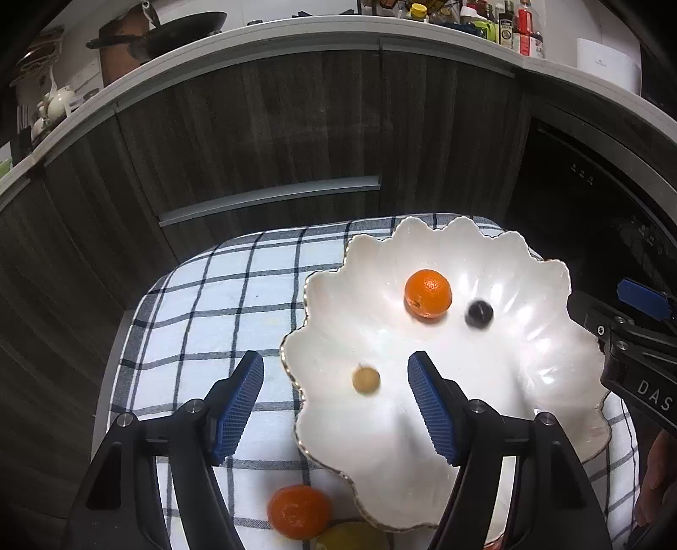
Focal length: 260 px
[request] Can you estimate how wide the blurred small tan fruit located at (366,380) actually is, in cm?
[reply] Maybe 2 cm.
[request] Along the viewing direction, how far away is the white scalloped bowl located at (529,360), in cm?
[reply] It's about 20 cm away.
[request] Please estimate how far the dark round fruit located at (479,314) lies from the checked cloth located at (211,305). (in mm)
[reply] About 291 mm apart.
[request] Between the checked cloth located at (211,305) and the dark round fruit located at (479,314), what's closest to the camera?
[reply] The dark round fruit is in front.
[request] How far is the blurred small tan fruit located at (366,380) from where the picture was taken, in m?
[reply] It's roughly 0.20 m from the lens.
